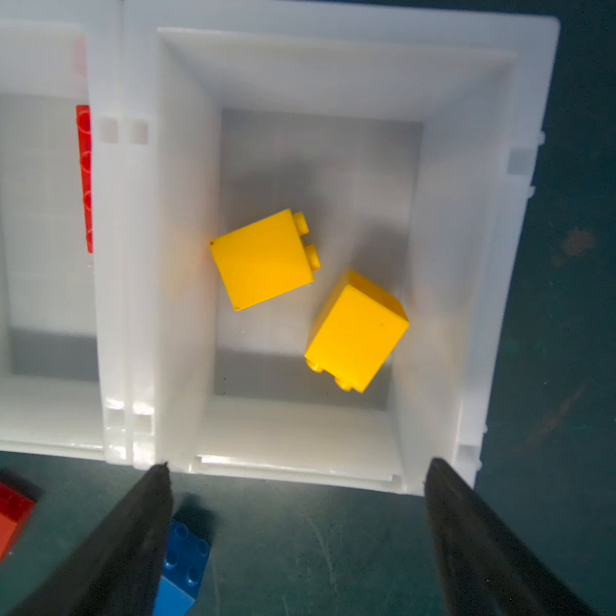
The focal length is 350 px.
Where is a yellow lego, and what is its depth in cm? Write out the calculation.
Position in the image: (265, 264)
Edges: (221, 276), (302, 244)
Apparent size = sqrt((302 - 221)**2 + (276 - 244)**2) = 87 px
Actual size ~ 3.9 cm
Depth = focal length * actual size / apparent size = 350 * 3.9 / 87 = 15.7 cm
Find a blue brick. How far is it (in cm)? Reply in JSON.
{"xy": [187, 555], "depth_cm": 20.9}
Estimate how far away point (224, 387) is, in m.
0.200
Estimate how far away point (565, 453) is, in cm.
20.2
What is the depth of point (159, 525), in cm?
8.9
